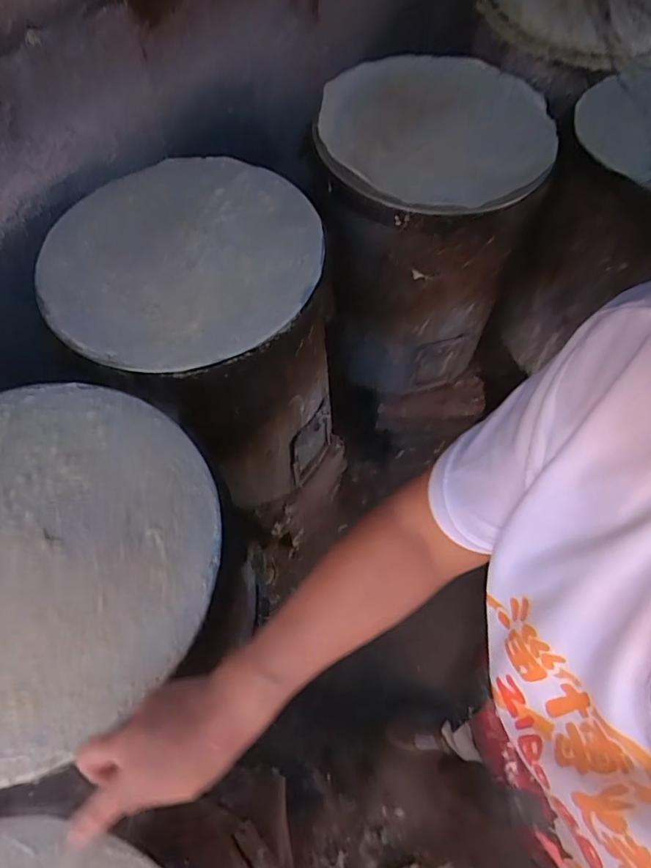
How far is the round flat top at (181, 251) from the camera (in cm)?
70.2
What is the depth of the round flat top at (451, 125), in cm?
84.3
